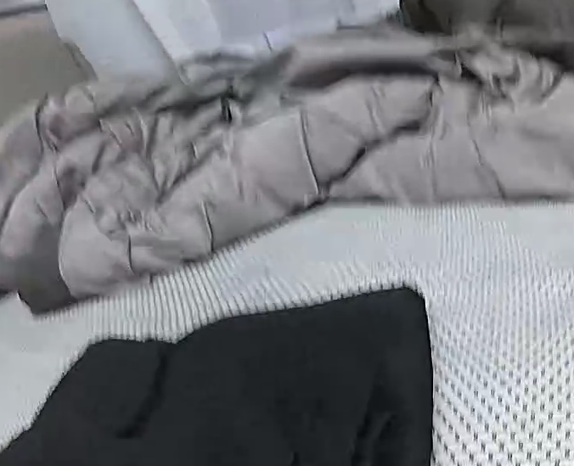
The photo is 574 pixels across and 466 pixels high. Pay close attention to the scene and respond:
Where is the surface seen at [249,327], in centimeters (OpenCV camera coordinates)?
(-3.0, 7.6, 41.6)

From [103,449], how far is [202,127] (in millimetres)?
697

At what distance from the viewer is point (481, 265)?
46.6 cm

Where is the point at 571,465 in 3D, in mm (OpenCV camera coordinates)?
(156, 116, 229)

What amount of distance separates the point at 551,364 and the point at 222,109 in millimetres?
752

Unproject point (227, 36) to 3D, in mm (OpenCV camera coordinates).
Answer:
(-223, -787, 1967)

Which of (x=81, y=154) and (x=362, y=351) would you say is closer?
(x=362, y=351)

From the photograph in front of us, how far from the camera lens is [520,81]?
0.637m

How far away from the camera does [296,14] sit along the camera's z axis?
1913 millimetres

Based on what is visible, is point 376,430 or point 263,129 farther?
point 263,129

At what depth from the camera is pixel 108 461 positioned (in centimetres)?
30.5

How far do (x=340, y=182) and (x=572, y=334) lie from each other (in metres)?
0.435

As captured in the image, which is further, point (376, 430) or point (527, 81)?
point (527, 81)

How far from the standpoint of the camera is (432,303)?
1.418 feet

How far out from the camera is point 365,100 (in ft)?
2.420

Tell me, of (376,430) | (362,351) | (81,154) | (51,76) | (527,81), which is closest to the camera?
(376,430)

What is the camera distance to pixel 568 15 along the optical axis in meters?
0.624

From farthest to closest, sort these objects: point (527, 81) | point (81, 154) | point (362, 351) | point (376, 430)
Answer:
1. point (81, 154)
2. point (527, 81)
3. point (362, 351)
4. point (376, 430)

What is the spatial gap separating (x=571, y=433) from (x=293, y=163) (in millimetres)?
541

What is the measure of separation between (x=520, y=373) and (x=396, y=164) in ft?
1.364

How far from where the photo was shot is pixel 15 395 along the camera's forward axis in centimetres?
50.4

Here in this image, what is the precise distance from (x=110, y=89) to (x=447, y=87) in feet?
2.074

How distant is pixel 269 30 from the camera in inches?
76.80
